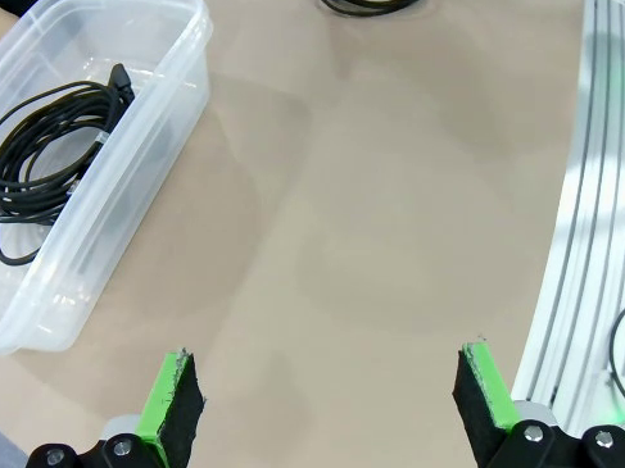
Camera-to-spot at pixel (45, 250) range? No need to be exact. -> Around 27 cm.
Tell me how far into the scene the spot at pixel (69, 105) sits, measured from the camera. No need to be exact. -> Its depth is about 41 cm.
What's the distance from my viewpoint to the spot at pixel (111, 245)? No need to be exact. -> That's 35 cm.
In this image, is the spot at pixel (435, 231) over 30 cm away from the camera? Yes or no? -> yes
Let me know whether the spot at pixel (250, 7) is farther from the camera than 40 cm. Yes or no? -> yes
